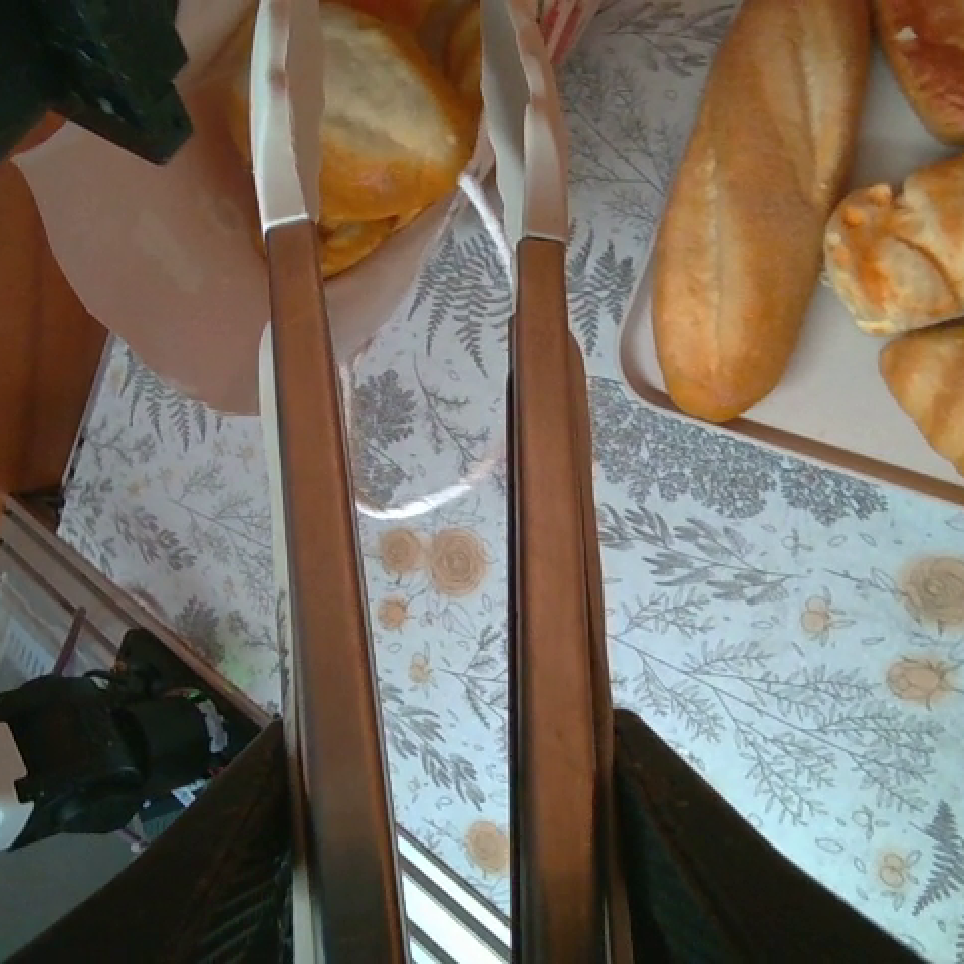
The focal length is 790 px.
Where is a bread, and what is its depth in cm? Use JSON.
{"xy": [760, 179], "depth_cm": 32.0}
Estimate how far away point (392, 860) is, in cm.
7.5
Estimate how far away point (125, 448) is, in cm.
63.2
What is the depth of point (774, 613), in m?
0.359
